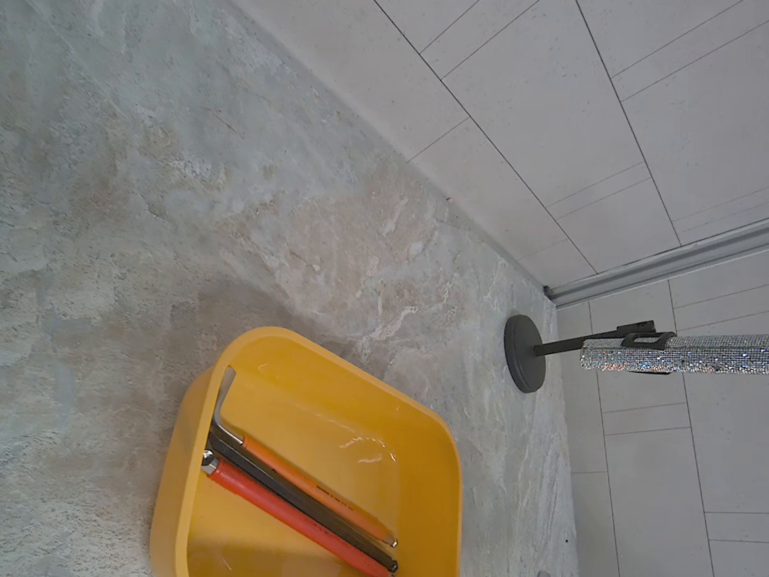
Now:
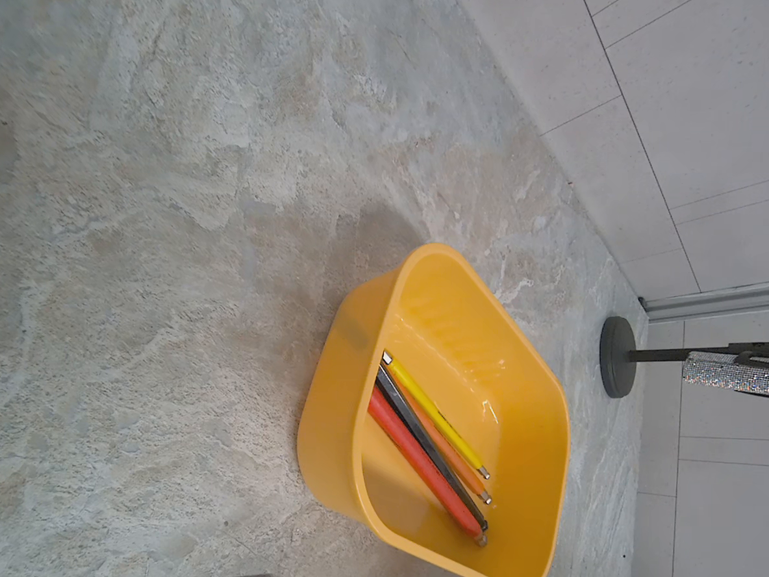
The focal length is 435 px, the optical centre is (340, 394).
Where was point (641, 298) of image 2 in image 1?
[546, 287]
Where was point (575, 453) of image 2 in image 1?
[496, 459]
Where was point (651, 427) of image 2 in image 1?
[575, 409]
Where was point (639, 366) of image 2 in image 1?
[548, 358]
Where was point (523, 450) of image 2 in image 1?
[423, 482]
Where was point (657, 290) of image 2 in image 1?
[559, 278]
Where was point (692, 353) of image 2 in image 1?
[585, 341]
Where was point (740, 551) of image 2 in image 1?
[670, 515]
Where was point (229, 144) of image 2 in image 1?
[21, 271]
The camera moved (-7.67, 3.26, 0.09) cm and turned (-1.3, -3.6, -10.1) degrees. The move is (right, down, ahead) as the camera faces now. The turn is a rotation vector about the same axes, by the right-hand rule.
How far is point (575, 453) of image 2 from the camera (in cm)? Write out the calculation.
Same point in image 1: (496, 459)
Lens distortion: small
Corrected for the turn = (496, 459) rotated by (1.3, 3.6, 10.1) degrees = (513, 480)
Parallax in x = 513 - 575 = -62 px
Pixels from centre = 513 - 340 = 173 px
Depth = (focal length * move right - pixels from centre * move ahead) / parallax = (435 * (-7.67) - 173 * 0.09) / (-62) = (-3336.45 - 15.57) / (-62) = -3352.02 / (-62) = 54.1 cm
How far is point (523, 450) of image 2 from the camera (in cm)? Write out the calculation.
Same point in image 1: (423, 482)
Lens distortion: small
Corrected for the turn = (423, 482) rotated by (1.3, 3.6, 10.1) degrees = (435, 489)
Parallax in x = 435 - 523 = -88 px
Pixels from centre = 435 - 340 = 95 px
Depth = (focal length * move right - pixels from centre * move ahead) / parallax = (435 * (-7.67) - 95 * 0.09) / (-88) = (-3336.45 - 8.55) / (-88) = -3345 / (-88) = 38.0 cm
